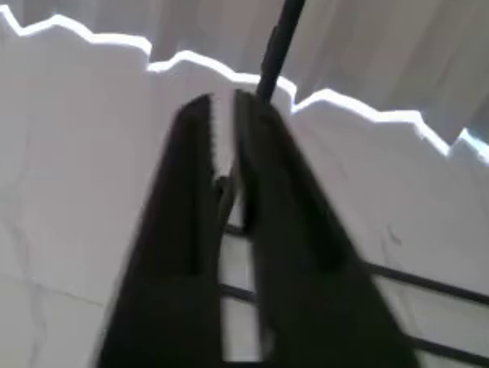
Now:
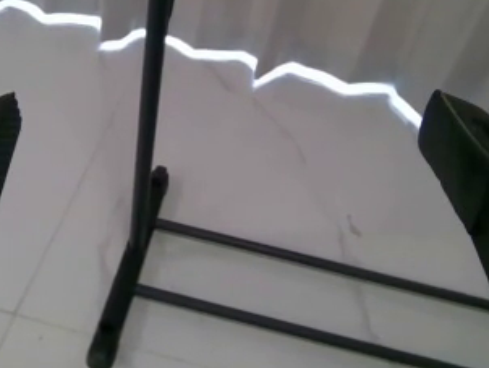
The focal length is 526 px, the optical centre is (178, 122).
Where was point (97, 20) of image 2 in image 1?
[145, 41]
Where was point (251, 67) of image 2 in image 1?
[290, 93]
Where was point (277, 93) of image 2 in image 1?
[313, 117]
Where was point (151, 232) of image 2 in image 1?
[221, 236]
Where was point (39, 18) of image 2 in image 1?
[86, 37]
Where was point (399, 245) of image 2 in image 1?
[434, 261]
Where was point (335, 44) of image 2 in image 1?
[368, 73]
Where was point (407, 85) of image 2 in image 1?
[433, 115]
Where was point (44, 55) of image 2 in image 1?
[99, 71]
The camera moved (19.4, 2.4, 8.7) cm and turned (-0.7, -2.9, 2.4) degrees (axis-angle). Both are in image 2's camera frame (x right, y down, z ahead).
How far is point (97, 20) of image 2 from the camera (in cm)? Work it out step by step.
Match in image 1: (145, 41)
Lens distortion: small
Corrected for the turn = (145, 41) rotated by (0.7, 2.9, -2.4) degrees = (168, 35)
Parallax in x = 168 - 97 = 71 px
Pixels from centre = 168 - 178 = -10 px
Depth = (focal length · move right - pixels from centre · move ahead) / parallax = (526 · 19.4 - (-10) · 8.7) / 71 = (10204.4 - (-87)) / 71 = 10291.4 / 71 = 144.9 cm
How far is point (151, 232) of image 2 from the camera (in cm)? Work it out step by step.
Match in image 1: (221, 236)
Lens distortion: small
Corrected for the turn = (221, 236) rotated by (0.7, 2.9, -2.4) degrees = (252, 227)
Parallax in x = 252 - 151 = 101 px
Pixels from centre = 252 - 178 = 74 px
Depth = (focal length · move right - pixels from centre · move ahead) / parallax = (526 · 19.4 - 74 · 8.7) / 101 = (10204.4 - 643.8) / 101 = 9560.6 / 101 = 94.7 cm
